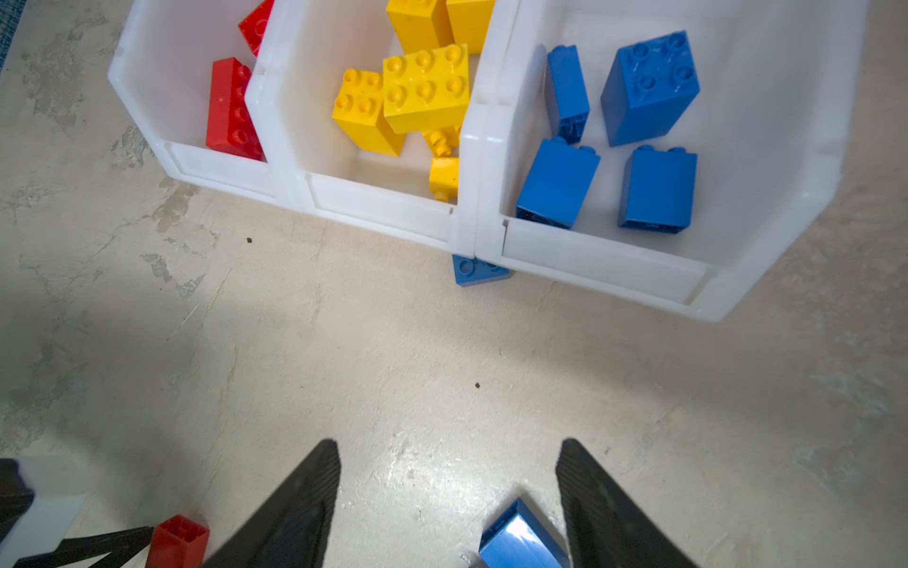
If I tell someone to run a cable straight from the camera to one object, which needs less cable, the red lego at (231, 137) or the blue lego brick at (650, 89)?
the blue lego brick
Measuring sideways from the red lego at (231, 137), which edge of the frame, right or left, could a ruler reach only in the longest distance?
right
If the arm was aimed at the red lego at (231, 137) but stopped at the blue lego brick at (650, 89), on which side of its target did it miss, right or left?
right
